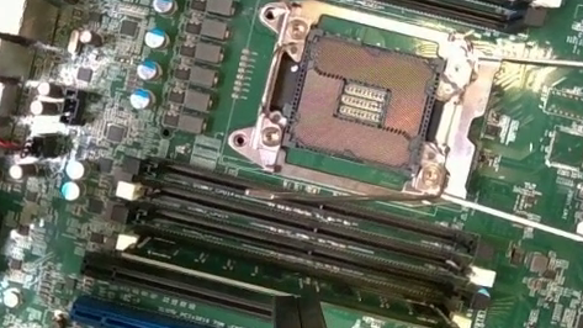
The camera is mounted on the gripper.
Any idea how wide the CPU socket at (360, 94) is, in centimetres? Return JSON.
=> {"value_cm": 5.8}
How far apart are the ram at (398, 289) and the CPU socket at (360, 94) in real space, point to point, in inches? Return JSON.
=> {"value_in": 3.4}
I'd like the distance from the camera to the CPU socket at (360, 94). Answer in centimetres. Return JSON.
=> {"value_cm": 21.0}
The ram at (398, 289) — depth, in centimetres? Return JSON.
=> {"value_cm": 21.2}
